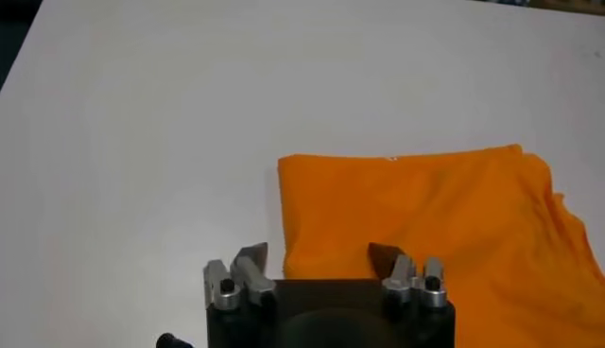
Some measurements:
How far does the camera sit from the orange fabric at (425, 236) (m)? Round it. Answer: About 0.27 m.
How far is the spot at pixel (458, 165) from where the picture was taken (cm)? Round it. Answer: About 31 cm.
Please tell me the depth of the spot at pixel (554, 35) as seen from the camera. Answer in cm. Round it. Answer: About 58 cm.
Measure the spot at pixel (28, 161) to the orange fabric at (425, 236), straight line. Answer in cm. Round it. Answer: About 32 cm.
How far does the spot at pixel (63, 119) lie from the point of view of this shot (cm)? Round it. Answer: About 26 cm.
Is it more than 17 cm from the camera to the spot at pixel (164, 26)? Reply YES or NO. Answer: YES.
